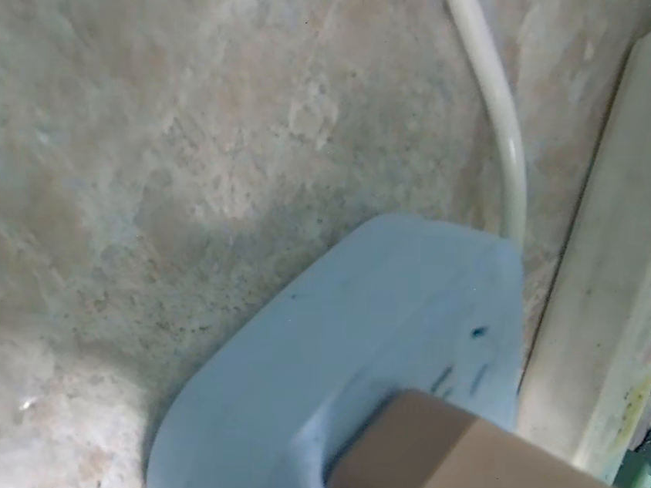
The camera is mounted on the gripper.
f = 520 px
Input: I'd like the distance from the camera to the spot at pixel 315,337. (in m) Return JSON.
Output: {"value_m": 0.102}
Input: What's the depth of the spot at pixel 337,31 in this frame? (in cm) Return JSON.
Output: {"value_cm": 11.3}
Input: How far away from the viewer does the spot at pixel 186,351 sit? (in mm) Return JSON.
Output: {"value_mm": 101}
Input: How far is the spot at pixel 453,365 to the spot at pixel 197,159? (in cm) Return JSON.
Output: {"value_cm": 7.1}
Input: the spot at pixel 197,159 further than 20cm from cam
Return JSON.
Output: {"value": false}
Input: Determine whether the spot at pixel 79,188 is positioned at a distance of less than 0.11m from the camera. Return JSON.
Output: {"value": true}
